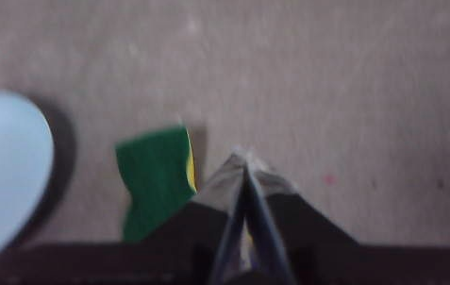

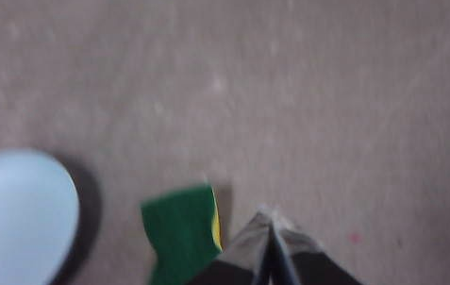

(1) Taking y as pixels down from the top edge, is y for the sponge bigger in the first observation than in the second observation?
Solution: no
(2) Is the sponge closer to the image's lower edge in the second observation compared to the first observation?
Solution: yes
